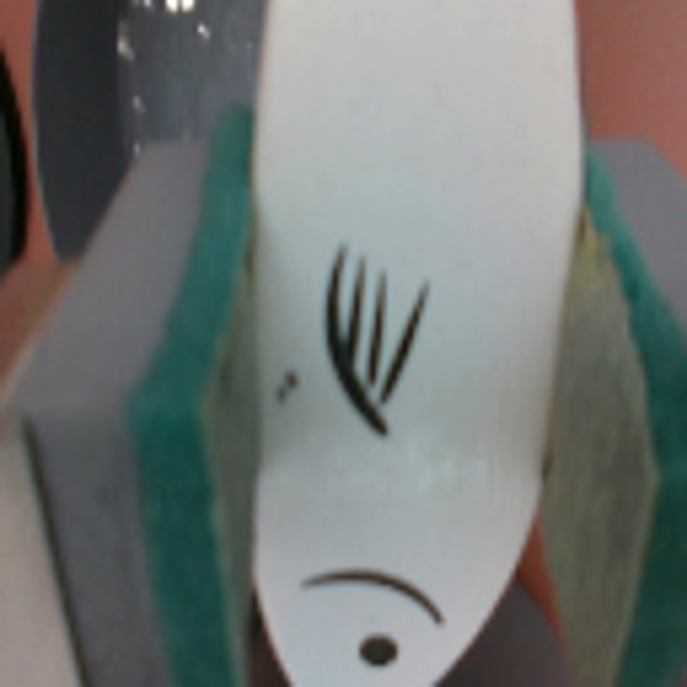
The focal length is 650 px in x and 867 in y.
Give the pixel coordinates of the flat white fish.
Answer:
[405,324]

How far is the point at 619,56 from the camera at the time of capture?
24.7cm

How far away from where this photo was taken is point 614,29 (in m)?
0.244

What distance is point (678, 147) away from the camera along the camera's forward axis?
25.7 centimetres

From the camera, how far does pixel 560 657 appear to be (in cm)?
31.5

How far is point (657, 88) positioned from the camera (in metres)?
0.251

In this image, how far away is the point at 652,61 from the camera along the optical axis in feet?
0.815
